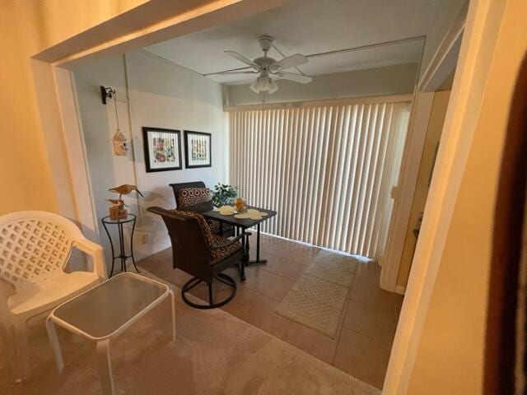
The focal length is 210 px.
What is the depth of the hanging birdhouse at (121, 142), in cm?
236.5
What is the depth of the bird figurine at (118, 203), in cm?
222.9
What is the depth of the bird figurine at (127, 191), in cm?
222.1
